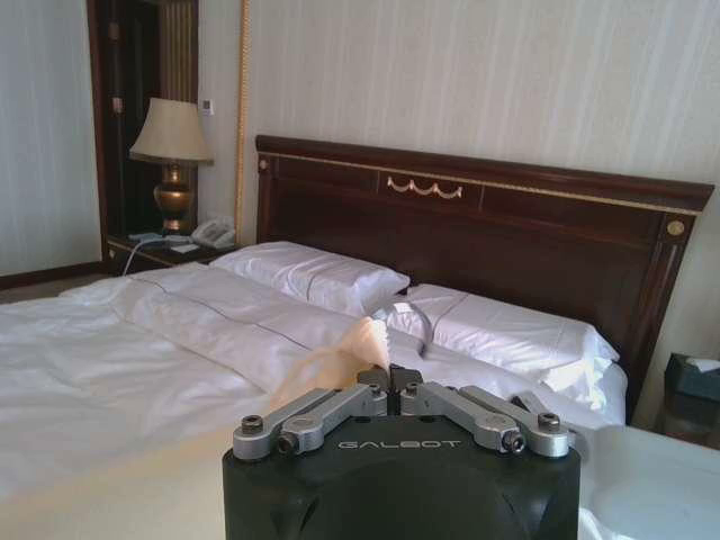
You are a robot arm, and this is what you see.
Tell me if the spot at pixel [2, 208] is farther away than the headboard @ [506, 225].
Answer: Yes.
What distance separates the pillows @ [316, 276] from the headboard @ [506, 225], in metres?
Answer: 0.79
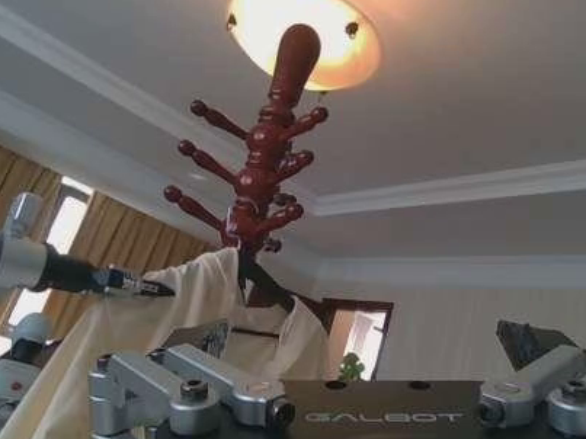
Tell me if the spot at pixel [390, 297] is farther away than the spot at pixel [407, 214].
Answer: Yes.
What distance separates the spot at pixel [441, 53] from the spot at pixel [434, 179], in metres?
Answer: 1.32
